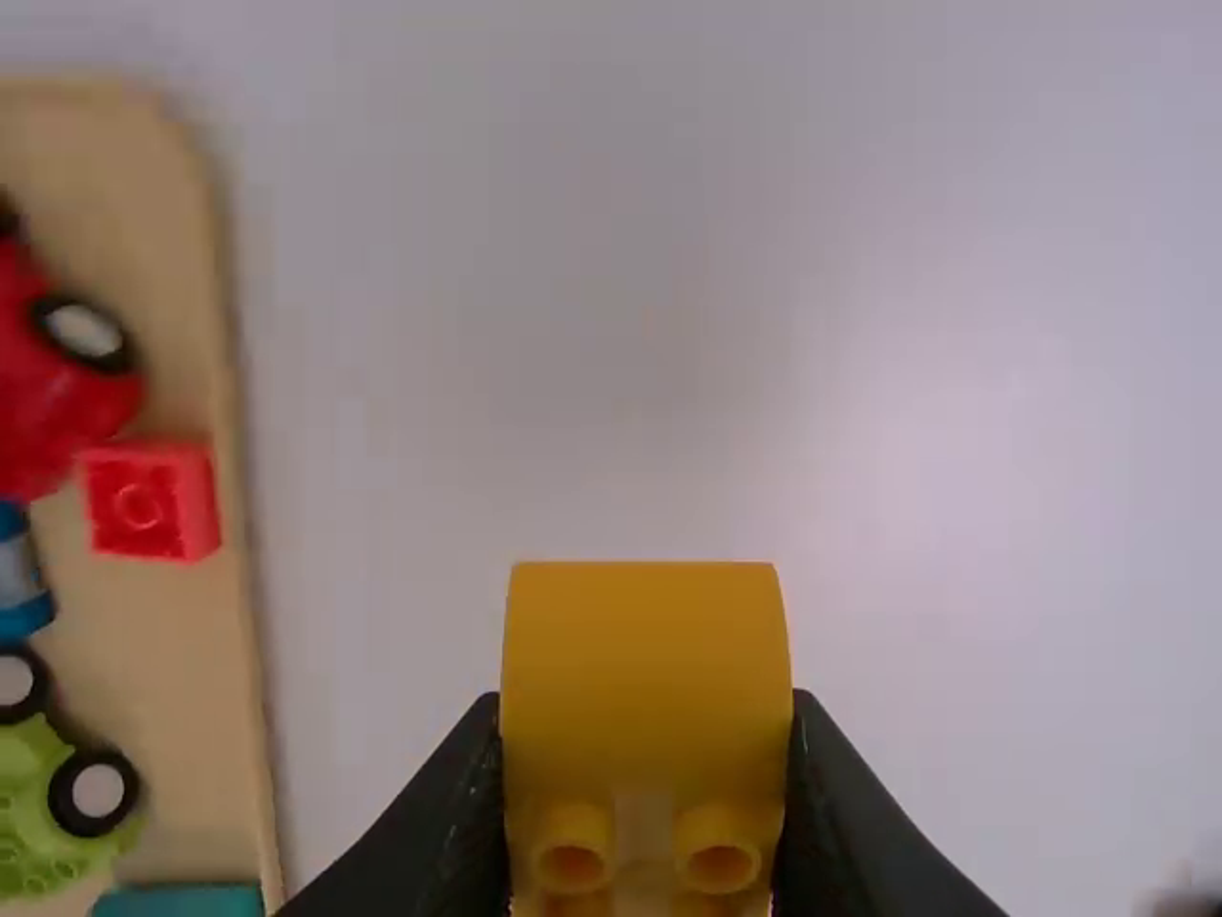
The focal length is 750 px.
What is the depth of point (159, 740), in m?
0.26
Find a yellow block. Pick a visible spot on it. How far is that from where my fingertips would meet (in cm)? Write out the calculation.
Where the fingertips would meet: at (631, 736), depth ≈ 9.5 cm
Yellow block: at (646, 688), depth ≈ 8.1 cm
Ahead = object depth - fingertip depth = 8.1 - 9.5 = -1.4 cm
Right of the fingertips ≈ 0.2 cm
Down from the fingertips ≈ -1.0 cm
Distance = sqrt(ahead^2 + right^2 + down^2) = sqrt((-1.4)^2 + 0.2^2 + (-1.0)^2) = 1.7 cm
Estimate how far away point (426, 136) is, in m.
0.20
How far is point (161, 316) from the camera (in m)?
0.22
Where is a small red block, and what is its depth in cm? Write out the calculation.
Location: (149, 501)
Opposite edges: (86, 502), (214, 502)
Size in pixels = 214 - 86 = 128 px
Physical size ≈ 3.6 cm
Distance = focal length * physical size / size in pixels = 750 * 3.6 / 128 = 21.1 cm
